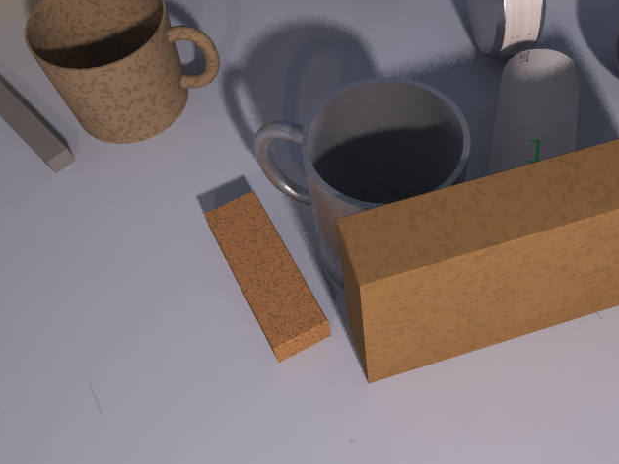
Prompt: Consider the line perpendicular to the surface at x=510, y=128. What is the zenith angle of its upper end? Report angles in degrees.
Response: 41

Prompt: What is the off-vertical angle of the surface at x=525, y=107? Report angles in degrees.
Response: 69

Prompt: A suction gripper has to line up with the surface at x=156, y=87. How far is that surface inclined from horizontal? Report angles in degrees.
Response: 87

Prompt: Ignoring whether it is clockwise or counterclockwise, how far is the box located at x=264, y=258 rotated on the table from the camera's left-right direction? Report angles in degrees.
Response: 64

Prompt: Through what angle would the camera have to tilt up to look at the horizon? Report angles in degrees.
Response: 58

